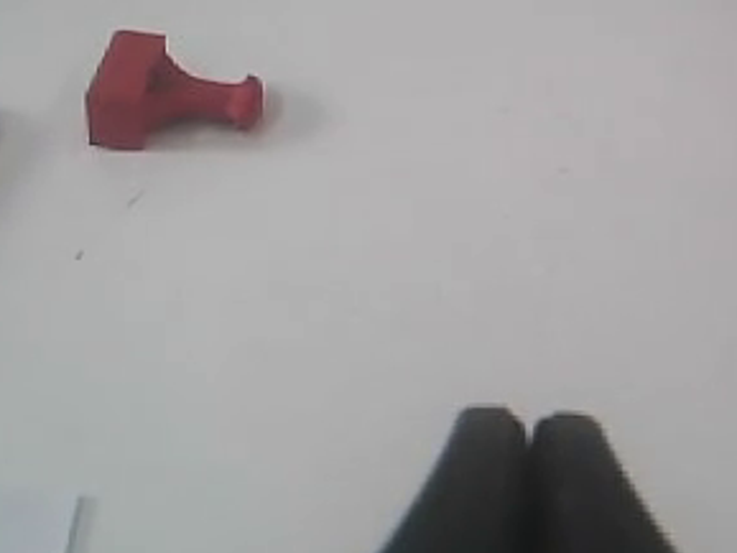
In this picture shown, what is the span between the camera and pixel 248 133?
1.472 ft

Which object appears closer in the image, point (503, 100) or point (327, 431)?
point (327, 431)

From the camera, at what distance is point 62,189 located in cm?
43.3

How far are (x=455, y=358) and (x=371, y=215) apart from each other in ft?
0.228

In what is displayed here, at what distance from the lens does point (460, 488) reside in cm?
9.8

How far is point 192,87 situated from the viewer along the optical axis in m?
0.446

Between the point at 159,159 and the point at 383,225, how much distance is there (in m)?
0.087

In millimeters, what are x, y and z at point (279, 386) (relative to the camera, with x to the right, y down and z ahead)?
(-24, 30, 358)

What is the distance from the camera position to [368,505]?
326mm

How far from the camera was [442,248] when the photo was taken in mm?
395

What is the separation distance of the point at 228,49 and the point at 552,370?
20.8 centimetres

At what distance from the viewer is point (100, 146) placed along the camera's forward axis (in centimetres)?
44.8

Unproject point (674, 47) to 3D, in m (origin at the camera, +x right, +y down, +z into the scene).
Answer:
(0.117, -0.088, 0.470)

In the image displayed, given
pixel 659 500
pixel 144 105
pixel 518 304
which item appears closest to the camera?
pixel 659 500

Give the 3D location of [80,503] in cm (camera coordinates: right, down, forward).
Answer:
(-7.1, 5.6, 33.6)

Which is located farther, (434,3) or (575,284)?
(434,3)

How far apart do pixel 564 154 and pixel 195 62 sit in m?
0.151

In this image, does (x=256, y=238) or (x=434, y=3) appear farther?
(x=434, y=3)

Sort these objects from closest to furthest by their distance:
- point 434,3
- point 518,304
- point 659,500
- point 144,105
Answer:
point 659,500
point 518,304
point 144,105
point 434,3

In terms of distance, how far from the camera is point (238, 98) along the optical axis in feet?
1.454

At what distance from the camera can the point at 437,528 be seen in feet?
0.302

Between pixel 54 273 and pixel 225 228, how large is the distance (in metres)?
0.052

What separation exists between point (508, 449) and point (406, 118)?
0.353 metres
